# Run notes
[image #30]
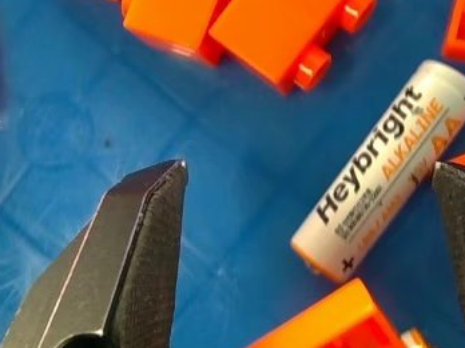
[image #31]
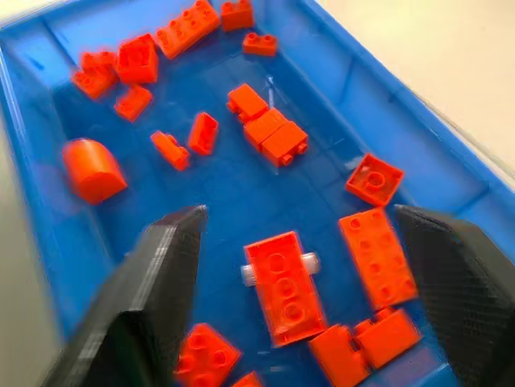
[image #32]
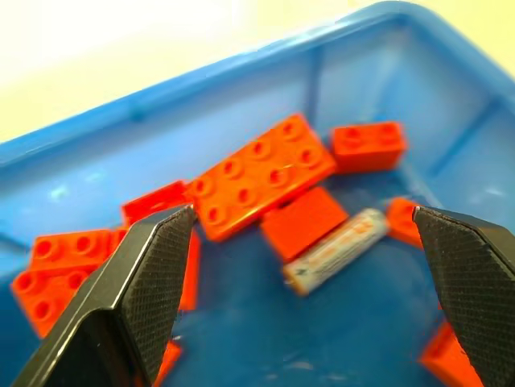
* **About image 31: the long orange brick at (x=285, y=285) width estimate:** 3.0 cm
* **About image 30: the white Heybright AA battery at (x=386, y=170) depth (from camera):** 11.7 cm
